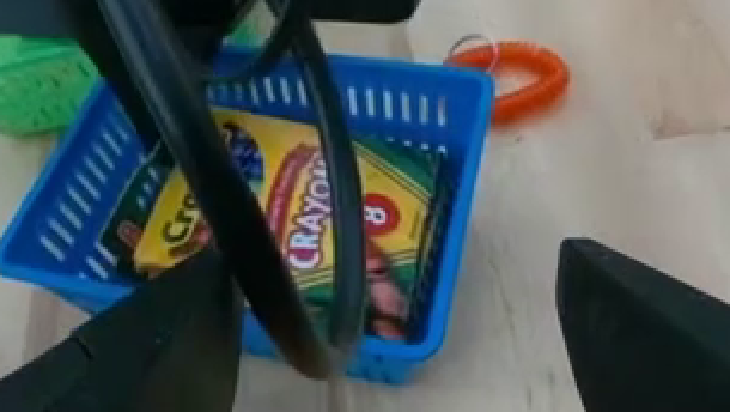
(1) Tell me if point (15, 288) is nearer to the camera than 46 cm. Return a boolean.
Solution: true
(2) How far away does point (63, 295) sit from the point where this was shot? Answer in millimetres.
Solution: around 255 mm
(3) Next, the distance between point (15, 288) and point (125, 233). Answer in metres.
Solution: around 0.063 m
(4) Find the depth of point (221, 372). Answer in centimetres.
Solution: around 9.3 cm
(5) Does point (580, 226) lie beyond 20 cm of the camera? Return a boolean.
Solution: true
